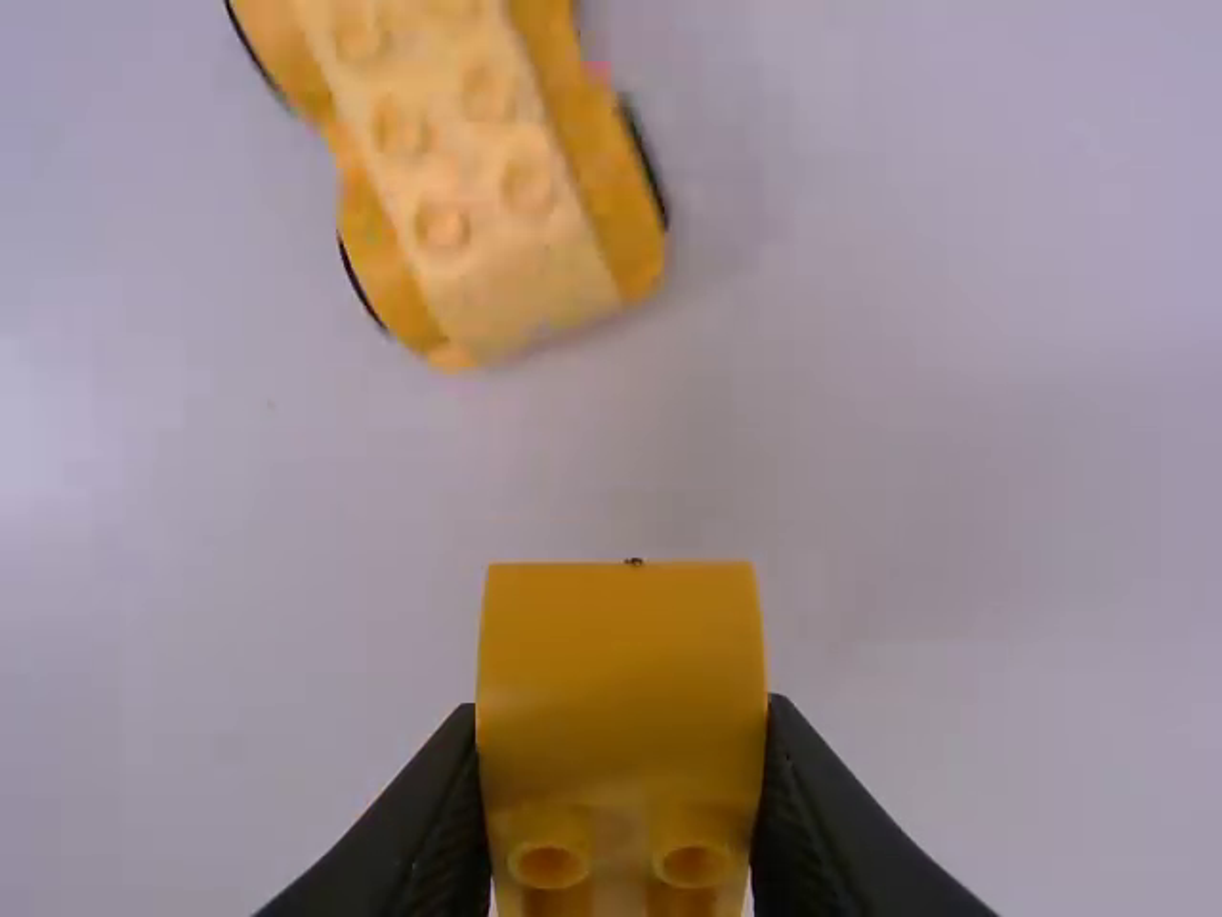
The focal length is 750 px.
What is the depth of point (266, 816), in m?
0.20
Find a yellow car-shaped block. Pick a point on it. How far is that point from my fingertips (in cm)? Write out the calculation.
Where the fingertips would meet: at (618, 742), depth ≈ 9.5 cm
Yellow car-shaped block: at (503, 214), depth ≈ 12.5 cm
Ahead = object depth - fingertip depth = 12.5 - 9.5 = 3.0 cm
Right of the fingertips ≈ -1.9 cm
Down from the fingertips ≈ -7.7 cm
Straight-line distance = √(ahead² + right² + down²) = √(3.0² + (-1.9)² + (-7.7)²) = 8.5 cm
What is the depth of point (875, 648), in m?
0.18
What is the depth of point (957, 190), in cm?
15.9
